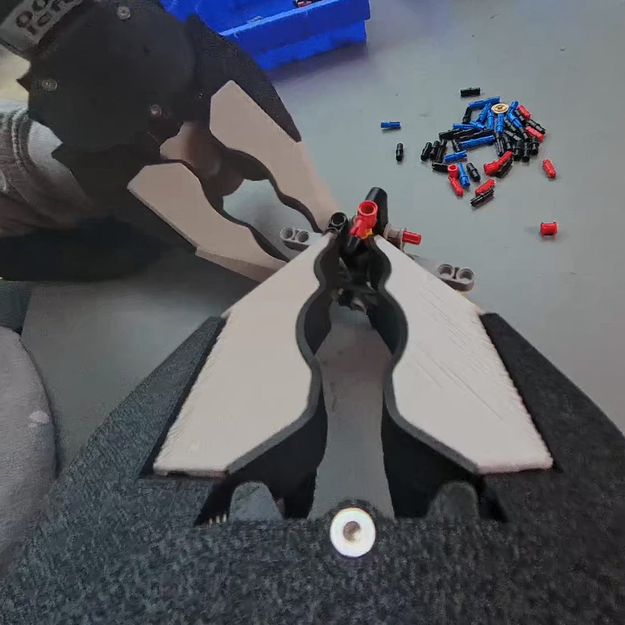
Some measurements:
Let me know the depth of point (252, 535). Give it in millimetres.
55 mm
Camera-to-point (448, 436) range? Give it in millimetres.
68 mm
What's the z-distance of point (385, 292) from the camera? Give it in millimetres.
102 mm
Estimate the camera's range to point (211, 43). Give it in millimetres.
174 mm
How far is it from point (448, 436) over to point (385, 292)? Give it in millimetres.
44 mm
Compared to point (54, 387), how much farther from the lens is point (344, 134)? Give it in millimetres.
58 mm
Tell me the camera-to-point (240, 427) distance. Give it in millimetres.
73 mm
